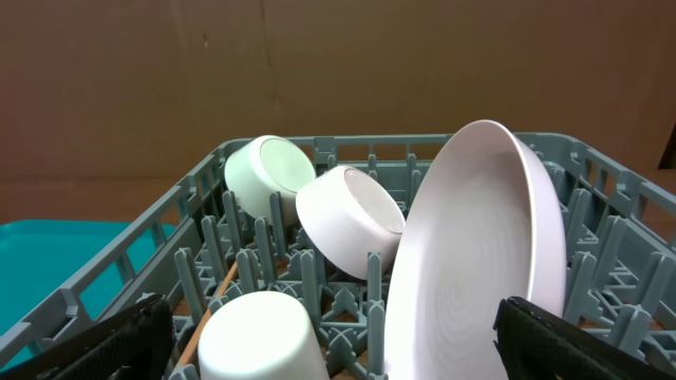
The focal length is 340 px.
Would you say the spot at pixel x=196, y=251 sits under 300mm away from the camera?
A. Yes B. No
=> B
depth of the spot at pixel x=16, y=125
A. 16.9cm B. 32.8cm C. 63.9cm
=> C
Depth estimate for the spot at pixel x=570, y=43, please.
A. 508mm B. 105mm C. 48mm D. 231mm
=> A
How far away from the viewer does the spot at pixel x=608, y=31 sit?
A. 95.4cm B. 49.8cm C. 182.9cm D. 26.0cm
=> B
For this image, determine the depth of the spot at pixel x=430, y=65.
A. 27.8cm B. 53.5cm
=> B
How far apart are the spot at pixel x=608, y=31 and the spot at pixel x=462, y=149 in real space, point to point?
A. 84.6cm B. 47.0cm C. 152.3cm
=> B
